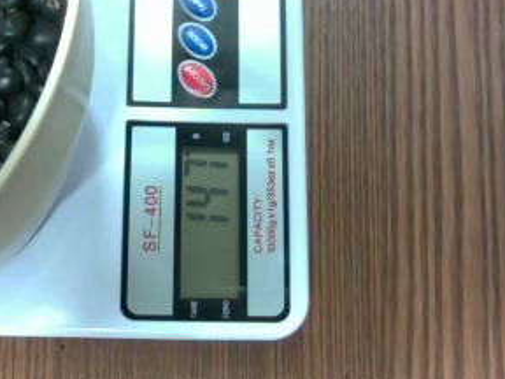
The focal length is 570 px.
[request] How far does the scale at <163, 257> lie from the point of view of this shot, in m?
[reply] Roughly 0.19 m from the viewpoint.
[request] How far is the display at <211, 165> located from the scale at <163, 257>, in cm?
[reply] Estimated: 4 cm.
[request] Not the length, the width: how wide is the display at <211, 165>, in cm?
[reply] Looks like 2 cm.
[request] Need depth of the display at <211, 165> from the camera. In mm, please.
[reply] 196 mm from the camera.
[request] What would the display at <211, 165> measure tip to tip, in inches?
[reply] 2 in, roughly.
